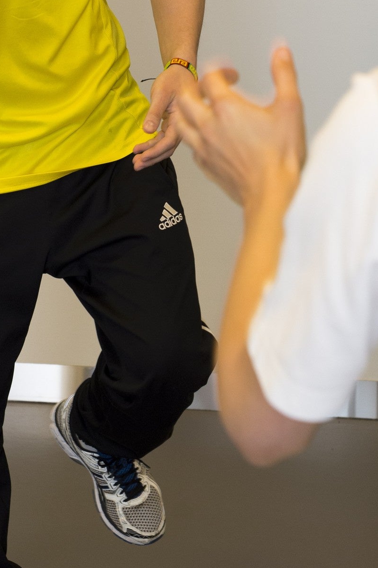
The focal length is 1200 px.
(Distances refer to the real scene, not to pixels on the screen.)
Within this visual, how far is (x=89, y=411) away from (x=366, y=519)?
101cm

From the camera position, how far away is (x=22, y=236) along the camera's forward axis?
2.19 m

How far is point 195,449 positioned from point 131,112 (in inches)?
55.7

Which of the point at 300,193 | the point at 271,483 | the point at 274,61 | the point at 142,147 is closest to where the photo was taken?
the point at 300,193

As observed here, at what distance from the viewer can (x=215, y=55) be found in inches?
143

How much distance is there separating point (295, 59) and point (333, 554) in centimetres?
166

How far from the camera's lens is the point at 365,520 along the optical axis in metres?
3.05

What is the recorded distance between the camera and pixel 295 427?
2.75 feet

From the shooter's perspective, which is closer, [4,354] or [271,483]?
[4,354]

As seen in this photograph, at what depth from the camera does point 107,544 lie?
290 cm

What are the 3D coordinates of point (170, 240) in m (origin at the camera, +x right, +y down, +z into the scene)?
(-0.03, -0.08, 2.25)

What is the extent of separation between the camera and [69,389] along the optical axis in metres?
3.89

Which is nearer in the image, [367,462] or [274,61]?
[274,61]

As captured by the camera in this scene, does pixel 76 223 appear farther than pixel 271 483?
No

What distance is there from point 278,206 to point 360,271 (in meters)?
0.15

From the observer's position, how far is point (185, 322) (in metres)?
2.22

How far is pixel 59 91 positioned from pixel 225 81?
129 centimetres

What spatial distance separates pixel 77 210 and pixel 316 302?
58.9 inches

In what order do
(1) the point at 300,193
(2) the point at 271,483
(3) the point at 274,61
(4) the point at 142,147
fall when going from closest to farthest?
(1) the point at 300,193 → (3) the point at 274,61 → (4) the point at 142,147 → (2) the point at 271,483

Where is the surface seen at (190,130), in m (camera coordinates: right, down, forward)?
(0.00, -0.12, 0.95)

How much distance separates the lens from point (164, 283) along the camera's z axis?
2223 millimetres

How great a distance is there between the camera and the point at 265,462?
0.90 m

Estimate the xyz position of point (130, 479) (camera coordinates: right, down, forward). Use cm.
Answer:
(-11, 38, 241)
